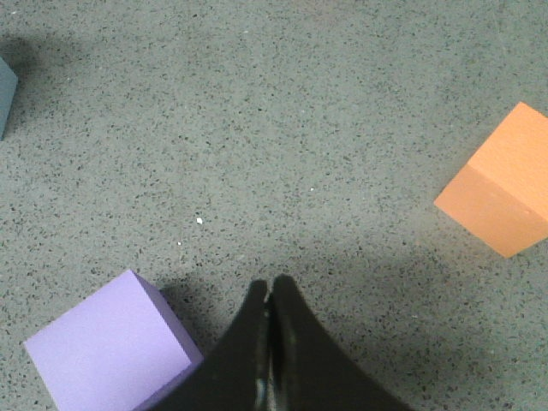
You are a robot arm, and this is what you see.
Please determine whether the surface at 287,193 is closer to the camera than the light purple cube at 107,347. (Y/N)
Answer:
N
Please determine how far apart the surface at 442,101 and the light purple cube at 107,347 are. Use a full sentence.
Answer:
As the crow flies, the surface at 442,101 to the light purple cube at 107,347 is 29.2 centimetres.
Does the camera see the surface at 93,340 at a greater distance than the surface at 442,101? (Y/N)
Answer:
N
At what distance from the camera does the surface at 227,107 appear? Tell me briefly.
Answer:
The depth of the surface at 227,107 is 33.6 centimetres.
Along the viewing direction, how far away is the surface at 218,233? Use a full sentence.
Answer:
The surface at 218,233 appears at a camera distance of 29.5 centimetres.
